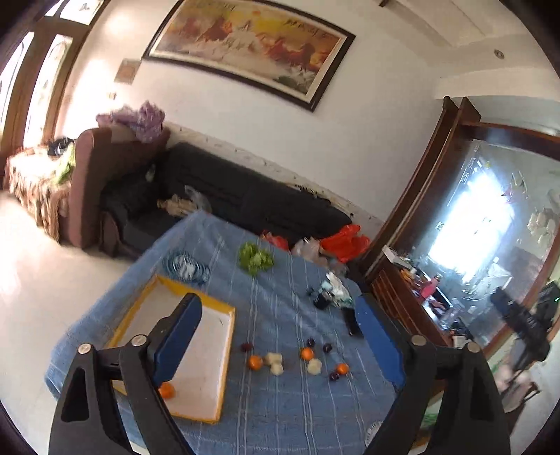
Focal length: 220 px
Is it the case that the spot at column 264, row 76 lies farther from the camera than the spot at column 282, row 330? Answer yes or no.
Yes.

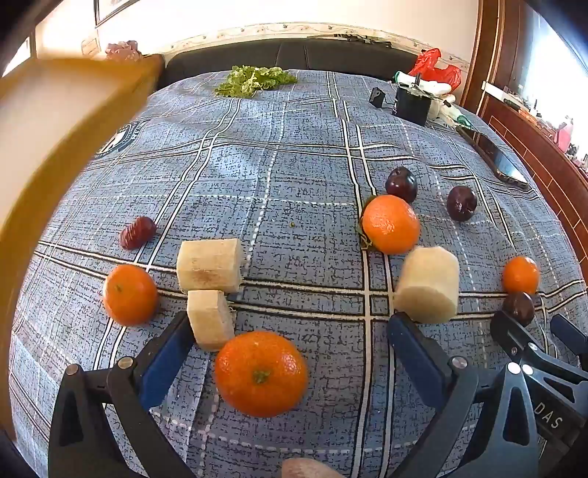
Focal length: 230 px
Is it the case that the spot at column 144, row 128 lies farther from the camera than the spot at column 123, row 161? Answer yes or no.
Yes.

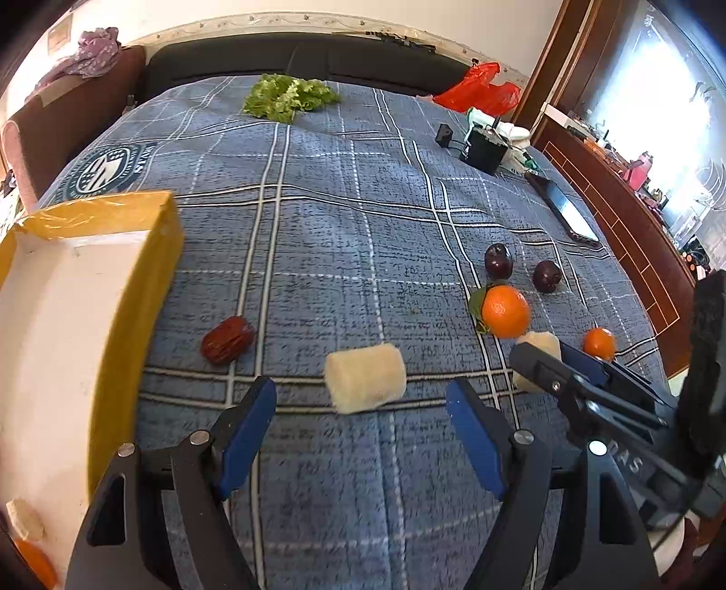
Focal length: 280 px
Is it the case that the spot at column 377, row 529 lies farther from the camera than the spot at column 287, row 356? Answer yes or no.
No.

